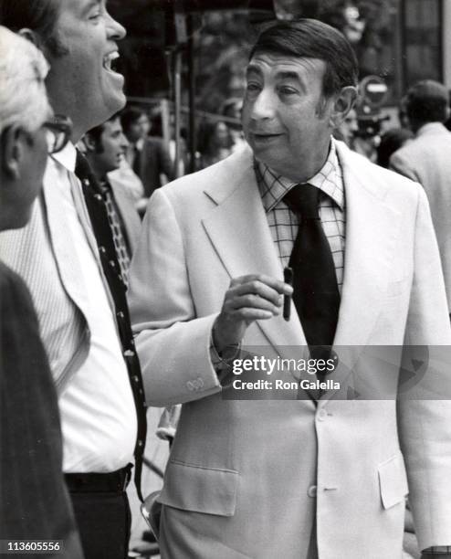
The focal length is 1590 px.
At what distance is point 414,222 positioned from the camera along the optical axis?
3735mm

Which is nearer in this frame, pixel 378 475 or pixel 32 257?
pixel 32 257

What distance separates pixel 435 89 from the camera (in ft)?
30.9

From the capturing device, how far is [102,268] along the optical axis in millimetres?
2807

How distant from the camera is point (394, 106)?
17.6 metres

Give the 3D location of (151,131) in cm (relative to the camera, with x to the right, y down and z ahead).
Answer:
(-76, -151, 1618)

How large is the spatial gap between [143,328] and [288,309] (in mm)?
517

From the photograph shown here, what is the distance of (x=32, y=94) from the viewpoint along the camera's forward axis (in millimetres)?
2110

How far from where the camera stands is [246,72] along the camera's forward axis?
375 centimetres

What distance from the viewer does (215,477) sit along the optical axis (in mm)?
3476

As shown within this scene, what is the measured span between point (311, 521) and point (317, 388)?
0.29 m

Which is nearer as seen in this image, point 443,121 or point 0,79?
point 0,79

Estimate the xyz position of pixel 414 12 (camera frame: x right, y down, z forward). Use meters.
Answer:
(2.57, -3.62, 21.53)

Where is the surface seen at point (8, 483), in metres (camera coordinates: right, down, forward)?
(-0.27, 0.25, 1.95)

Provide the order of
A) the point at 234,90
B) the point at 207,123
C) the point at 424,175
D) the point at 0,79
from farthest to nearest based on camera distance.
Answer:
the point at 234,90
the point at 207,123
the point at 424,175
the point at 0,79

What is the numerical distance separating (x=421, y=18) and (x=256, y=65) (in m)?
17.4

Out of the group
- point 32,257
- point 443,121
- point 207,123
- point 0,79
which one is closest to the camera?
point 0,79

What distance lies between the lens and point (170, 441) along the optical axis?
13.6 feet

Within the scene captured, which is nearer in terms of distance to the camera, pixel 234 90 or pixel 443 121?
pixel 443 121

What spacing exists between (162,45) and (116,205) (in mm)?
1158

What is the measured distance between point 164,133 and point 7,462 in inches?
420

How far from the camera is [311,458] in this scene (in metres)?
3.51

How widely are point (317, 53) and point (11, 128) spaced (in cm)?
175
